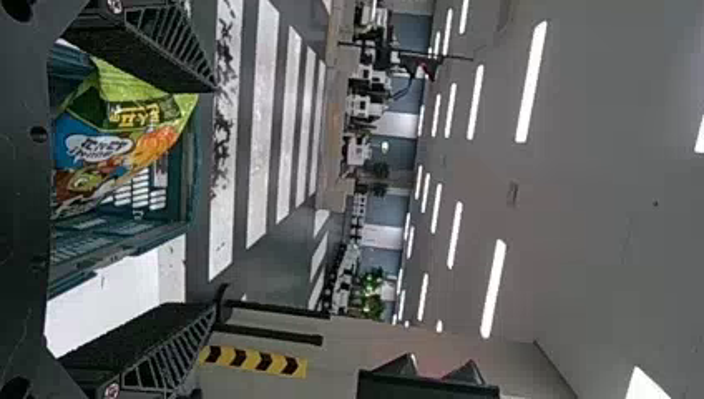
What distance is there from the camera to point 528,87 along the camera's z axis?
3.920 meters

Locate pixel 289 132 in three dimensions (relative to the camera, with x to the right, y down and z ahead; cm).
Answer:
(-75.8, -79.7, 437.9)

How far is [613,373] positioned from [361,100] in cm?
771.4

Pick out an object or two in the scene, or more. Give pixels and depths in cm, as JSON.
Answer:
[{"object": "bag", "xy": [125, 132], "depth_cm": 35.6}]

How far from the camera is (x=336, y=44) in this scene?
616.8cm

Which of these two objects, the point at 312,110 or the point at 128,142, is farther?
the point at 312,110

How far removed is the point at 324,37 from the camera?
5853mm

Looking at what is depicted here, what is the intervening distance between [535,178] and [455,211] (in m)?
3.256

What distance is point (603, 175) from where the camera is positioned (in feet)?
8.146

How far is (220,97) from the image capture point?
2490 mm

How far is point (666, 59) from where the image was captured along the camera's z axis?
2.044 metres

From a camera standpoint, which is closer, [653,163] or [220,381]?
[653,163]

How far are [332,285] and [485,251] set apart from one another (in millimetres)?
5369

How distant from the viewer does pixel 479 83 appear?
240.41 inches

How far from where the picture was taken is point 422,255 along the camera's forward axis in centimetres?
982.4

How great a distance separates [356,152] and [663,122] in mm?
7458

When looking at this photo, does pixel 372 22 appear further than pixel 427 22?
No

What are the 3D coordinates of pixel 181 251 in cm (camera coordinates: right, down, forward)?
(-105.3, 33.5, 221.9)
